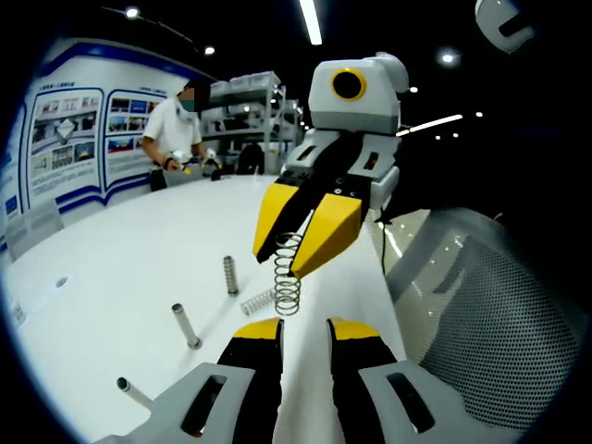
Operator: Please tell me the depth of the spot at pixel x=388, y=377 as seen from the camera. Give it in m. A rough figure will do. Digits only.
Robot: 0.05
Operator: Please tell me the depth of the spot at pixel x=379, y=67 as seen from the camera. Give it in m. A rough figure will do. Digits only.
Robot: 0.10
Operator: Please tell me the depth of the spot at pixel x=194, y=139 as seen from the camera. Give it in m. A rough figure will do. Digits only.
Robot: 1.29
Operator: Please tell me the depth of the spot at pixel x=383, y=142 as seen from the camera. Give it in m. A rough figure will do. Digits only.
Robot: 0.13
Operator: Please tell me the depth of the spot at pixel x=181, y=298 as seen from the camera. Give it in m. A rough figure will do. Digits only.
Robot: 0.23
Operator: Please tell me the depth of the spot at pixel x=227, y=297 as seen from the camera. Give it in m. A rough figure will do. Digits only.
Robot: 0.25
